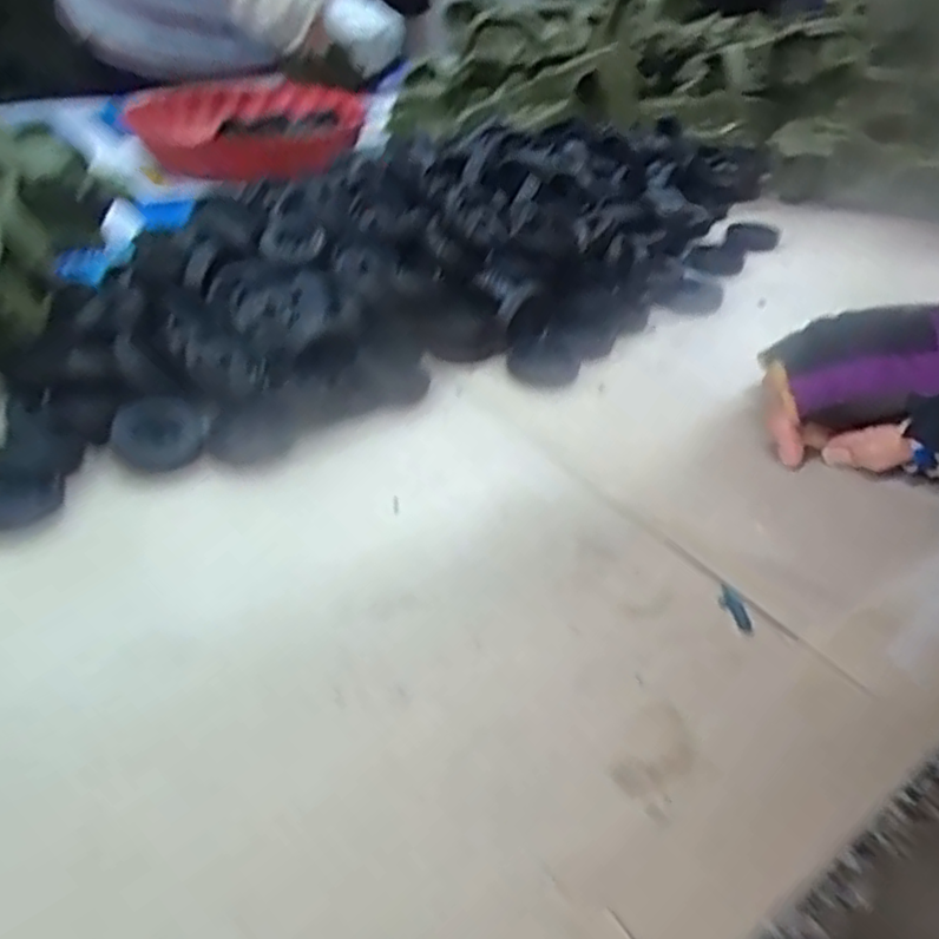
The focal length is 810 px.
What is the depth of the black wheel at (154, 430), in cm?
41.6
